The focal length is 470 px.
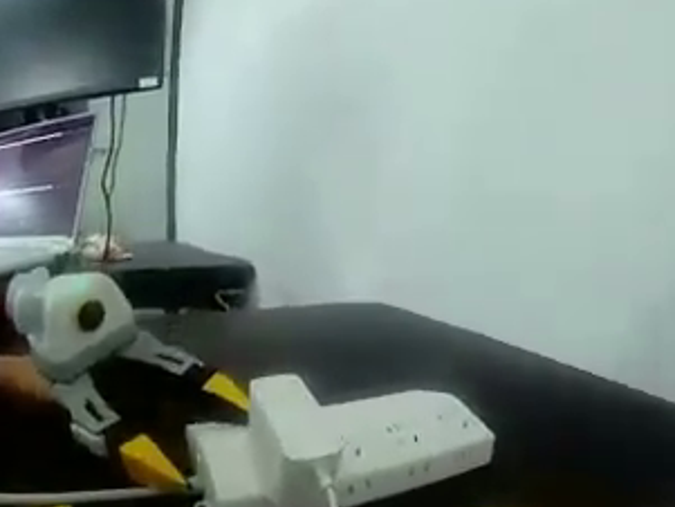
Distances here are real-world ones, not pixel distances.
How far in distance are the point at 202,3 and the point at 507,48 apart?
6.488 ft

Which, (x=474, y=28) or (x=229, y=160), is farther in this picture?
(x=229, y=160)

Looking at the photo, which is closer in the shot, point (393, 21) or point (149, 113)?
point (393, 21)

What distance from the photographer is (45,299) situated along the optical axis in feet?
0.911

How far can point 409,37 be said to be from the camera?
86.8 cm

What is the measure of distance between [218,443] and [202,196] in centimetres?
196.5

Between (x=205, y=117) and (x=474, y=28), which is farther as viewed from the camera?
(x=205, y=117)

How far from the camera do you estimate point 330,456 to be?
206mm

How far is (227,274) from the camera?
4.923ft

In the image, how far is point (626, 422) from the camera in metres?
0.382

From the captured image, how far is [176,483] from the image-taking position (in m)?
0.236

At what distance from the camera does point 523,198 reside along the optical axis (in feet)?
2.166

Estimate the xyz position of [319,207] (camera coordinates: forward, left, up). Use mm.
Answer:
(1190, 44, 115)

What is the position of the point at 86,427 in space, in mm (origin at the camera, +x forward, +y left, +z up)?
(258, 158, -109)

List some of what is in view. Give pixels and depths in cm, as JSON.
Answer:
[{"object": "open laptop", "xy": [10, 198], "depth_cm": 73.0}, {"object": "dark monitor", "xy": [45, 7], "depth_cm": 63.2}]

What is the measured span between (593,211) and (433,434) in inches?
15.95

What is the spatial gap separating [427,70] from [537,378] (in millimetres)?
580

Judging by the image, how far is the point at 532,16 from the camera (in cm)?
61.0
